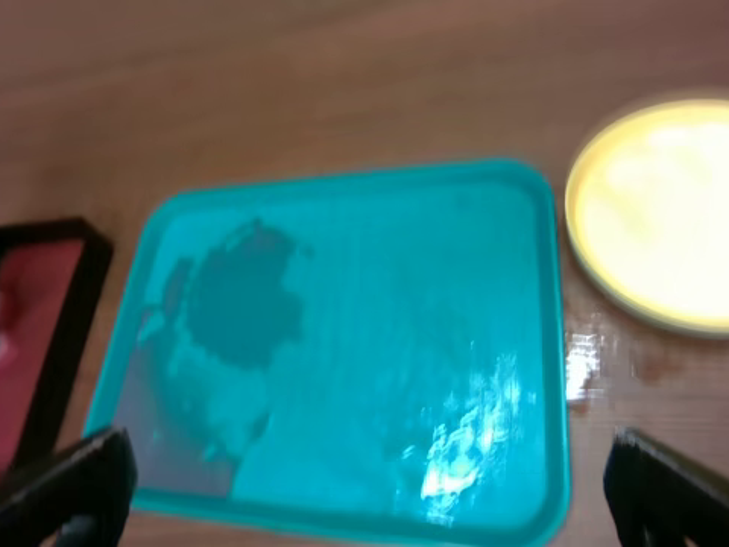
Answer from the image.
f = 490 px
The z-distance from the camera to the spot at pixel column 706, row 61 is 16.5 inches.
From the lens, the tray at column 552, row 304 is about 14.6 inches away.
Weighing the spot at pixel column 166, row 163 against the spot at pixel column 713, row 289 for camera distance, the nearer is the spot at pixel column 713, row 289.
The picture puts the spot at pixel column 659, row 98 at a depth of 16.5 inches.
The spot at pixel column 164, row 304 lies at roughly 19.5 inches from the camera.
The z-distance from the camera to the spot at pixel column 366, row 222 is 18.1 inches.
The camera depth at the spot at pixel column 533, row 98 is 18.2 inches.
